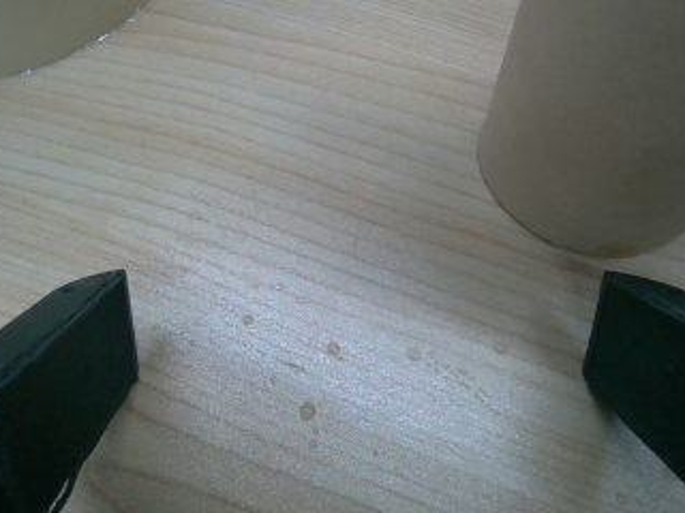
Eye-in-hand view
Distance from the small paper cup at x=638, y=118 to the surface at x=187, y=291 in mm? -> Just about 93 millimetres.
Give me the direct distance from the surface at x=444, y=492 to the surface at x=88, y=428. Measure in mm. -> That's roughly 65 millimetres.
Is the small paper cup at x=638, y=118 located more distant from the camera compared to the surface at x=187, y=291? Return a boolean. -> False
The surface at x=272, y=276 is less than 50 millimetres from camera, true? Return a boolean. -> False
